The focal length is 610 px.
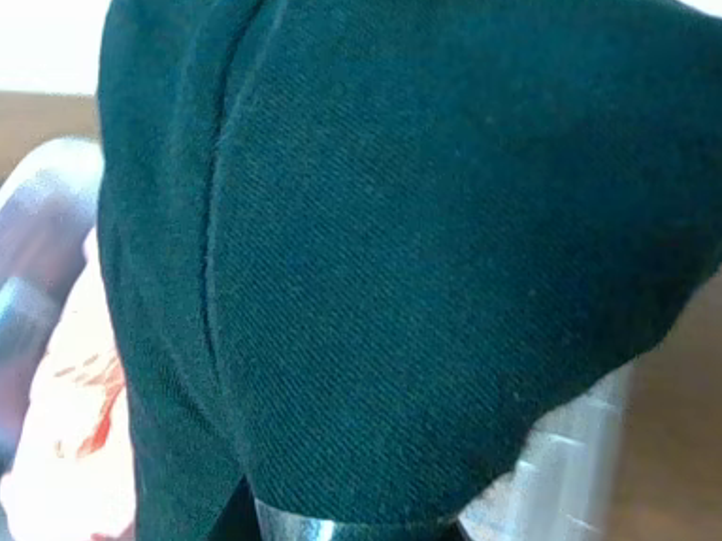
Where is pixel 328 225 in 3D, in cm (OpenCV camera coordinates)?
(-0.4, -0.5, 7.2)

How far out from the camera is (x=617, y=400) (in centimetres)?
39.2

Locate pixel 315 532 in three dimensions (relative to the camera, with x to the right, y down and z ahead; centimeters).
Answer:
(-0.4, 2.6, 6.0)

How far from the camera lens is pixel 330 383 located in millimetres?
64

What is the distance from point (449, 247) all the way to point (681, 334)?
1.300 ft

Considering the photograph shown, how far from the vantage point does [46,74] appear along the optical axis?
665 millimetres

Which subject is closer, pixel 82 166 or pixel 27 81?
pixel 82 166

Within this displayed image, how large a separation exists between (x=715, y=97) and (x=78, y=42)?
0.649m

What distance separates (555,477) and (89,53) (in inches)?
22.78

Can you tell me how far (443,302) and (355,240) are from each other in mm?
12

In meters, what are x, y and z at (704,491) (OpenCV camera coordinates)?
(0.198, 0.128, 0.355)

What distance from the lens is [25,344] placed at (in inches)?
16.13

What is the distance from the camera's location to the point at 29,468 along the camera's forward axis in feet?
1.178

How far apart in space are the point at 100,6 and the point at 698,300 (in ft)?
1.812

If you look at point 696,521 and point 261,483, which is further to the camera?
point 696,521

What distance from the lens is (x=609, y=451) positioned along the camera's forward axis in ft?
1.234

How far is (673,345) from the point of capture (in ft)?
1.330

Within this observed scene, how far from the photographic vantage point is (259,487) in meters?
0.062

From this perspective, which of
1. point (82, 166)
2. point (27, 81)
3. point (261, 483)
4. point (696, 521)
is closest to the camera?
point (261, 483)

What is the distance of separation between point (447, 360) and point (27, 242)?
0.408 m

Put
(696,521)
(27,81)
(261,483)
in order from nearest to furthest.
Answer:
(261,483), (696,521), (27,81)

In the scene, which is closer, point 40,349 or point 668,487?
point 668,487

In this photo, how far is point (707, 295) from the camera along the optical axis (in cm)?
42.0
